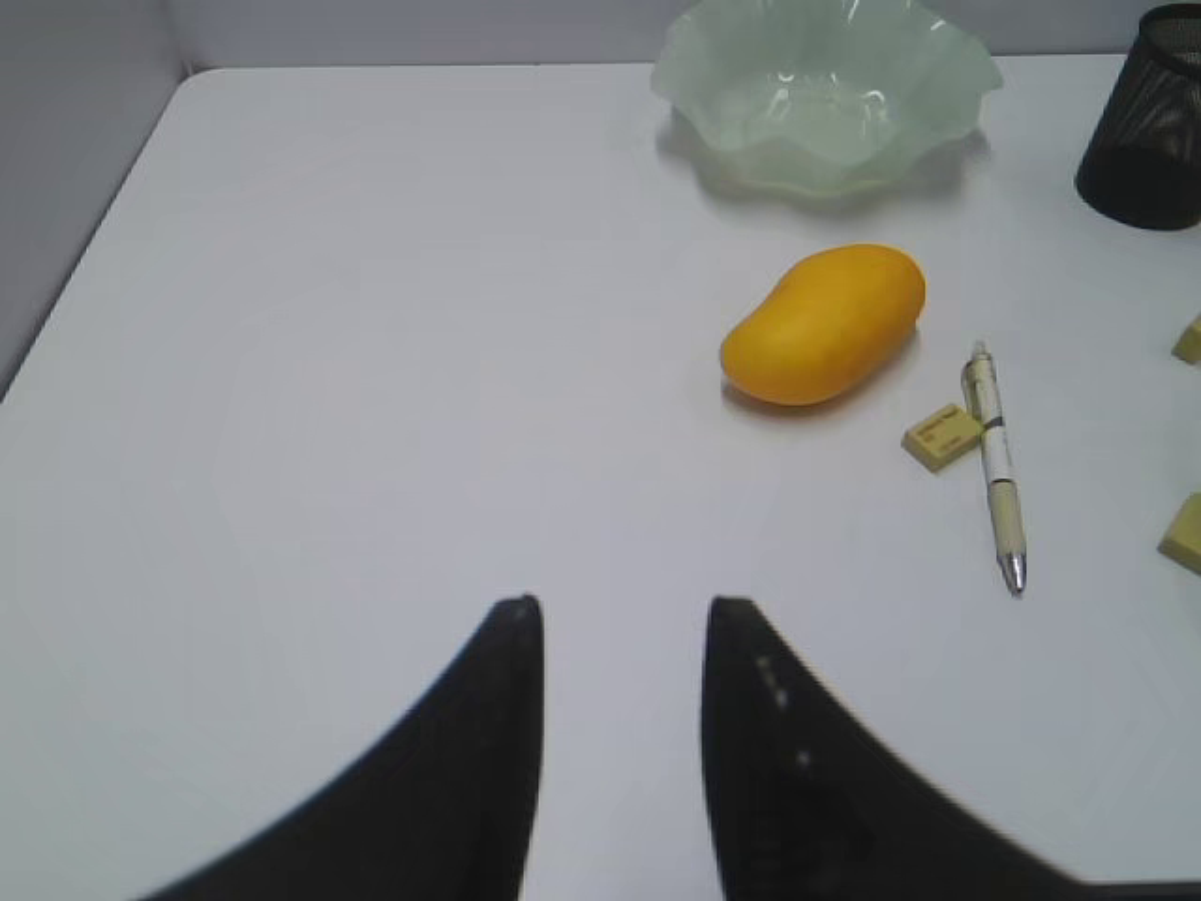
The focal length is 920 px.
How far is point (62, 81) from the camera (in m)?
0.534
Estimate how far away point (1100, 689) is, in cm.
36.3
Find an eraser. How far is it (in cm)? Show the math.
Location: (941, 440)
Edge pixels: (914, 455), (973, 418)
Size in pixels = √((973 − 914)² + (455 − 418)²) = 70 px
Actual size ≈ 3.4 cm
Distance = focal length × actual size / size in pixels = 920 × 3.4 / 70 = 44.7 cm
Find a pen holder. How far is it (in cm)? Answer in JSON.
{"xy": [1140, 169], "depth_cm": 52.8}
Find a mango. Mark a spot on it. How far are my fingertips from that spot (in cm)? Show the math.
Where the fingertips would meet: at (618, 662), depth ≈ 12.0 cm
Mango: at (845, 308), depth ≈ 43.6 cm
Forward = object depth − fingertip depth = 43.6 − 12.0 = 31.6 cm
Right of the fingertips ≈ 11.3 cm
Down from the fingertips ≈ -8.4 cm
Distance = √(forward² + right² + down²) = √(31.6² + 11.3² + (-8.4)²) = 34.6 cm
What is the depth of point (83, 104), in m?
0.556
